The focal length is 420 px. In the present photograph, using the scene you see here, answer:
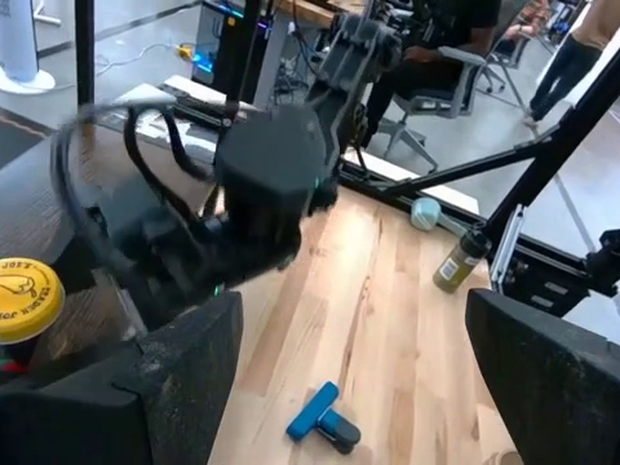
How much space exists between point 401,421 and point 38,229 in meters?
0.441

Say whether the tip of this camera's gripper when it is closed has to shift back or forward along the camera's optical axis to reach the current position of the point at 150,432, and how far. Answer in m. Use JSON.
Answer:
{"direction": "back", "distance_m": 0.048}

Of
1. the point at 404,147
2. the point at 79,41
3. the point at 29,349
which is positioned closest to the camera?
the point at 29,349

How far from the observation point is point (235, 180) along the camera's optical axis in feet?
0.778

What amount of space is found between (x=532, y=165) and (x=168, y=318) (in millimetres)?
698

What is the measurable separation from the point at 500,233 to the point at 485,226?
0.032m

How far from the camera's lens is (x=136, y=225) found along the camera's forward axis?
0.248 meters

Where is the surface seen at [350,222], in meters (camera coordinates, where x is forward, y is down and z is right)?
(0.767, -0.018, 0.074)

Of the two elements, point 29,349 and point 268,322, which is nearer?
point 29,349

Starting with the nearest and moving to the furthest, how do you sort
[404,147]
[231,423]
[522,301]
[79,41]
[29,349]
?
[29,349] < [231,423] < [79,41] < [522,301] < [404,147]

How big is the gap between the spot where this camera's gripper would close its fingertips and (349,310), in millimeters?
501

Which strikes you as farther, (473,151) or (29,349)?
(473,151)

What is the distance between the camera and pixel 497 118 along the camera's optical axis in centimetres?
394.9

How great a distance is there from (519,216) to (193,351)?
823mm

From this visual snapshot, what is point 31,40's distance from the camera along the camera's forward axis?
80.62 inches

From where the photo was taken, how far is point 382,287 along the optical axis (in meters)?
0.660

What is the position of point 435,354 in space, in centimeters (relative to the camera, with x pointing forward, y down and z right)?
(58.8, 17.2, 17.8)

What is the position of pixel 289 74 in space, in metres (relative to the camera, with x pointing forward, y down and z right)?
(2.678, -1.011, -0.130)

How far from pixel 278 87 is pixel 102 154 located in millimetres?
2145

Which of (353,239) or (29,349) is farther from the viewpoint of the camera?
(353,239)

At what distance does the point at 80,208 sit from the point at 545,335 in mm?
284

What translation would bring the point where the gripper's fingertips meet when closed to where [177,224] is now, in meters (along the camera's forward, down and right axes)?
(0.131, -0.025, -0.086)

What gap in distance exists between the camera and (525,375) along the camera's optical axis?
0.263 feet

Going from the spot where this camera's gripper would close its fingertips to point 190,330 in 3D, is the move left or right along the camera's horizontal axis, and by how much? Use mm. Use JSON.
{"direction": "left", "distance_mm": 34}

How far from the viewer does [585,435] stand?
65 mm

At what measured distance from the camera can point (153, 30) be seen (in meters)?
3.115

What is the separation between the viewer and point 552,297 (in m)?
0.868
